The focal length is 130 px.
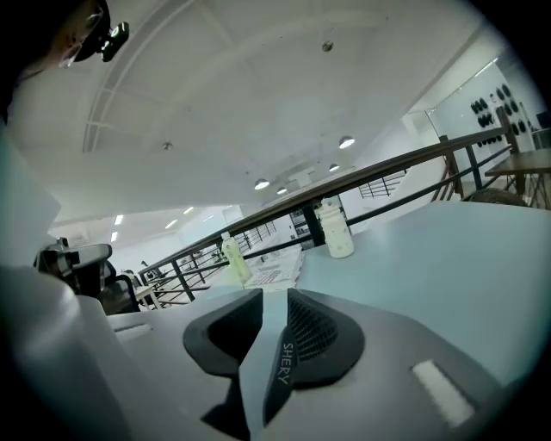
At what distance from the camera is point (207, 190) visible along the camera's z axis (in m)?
4.442

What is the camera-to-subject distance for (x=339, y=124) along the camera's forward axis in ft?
13.159

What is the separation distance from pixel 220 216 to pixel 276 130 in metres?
4.883

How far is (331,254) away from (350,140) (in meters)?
4.443

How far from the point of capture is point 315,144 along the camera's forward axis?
498.7 cm

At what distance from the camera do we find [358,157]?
17.863 feet

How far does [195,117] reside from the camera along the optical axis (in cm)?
208.7

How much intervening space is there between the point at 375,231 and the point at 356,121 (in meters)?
5.456

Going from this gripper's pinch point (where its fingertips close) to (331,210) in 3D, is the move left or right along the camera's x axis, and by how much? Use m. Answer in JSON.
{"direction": "right", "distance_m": 0.189}

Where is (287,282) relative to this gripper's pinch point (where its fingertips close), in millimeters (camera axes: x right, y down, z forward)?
(43, 115, 253)

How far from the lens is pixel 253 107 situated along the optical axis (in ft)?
8.338

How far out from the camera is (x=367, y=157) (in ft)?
15.611

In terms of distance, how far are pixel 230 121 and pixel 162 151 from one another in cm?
178.7

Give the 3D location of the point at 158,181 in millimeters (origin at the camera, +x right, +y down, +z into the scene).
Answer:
(-3112, -1155, 2741)

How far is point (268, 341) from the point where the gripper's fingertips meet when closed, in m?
0.193

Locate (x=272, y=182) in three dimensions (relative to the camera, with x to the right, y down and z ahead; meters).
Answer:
(-0.116, -2.365, 7.151)

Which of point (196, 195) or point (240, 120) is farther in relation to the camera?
point (196, 195)

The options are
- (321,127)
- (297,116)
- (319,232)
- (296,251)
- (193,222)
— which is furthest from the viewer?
(193,222)

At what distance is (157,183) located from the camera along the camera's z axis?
2.746 metres

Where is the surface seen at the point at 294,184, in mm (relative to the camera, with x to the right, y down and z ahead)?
(1198, -2324, 7467)

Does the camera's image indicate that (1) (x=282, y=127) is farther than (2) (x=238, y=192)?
No

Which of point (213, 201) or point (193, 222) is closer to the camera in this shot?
point (213, 201)

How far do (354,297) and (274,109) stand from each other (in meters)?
4.141

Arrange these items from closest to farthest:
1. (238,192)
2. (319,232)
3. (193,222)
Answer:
(319,232), (238,192), (193,222)

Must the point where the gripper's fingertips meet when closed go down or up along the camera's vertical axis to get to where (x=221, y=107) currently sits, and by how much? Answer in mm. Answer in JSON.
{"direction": "up", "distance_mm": 2632}

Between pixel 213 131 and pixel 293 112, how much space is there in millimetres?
2297

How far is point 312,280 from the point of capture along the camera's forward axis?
14.03 inches
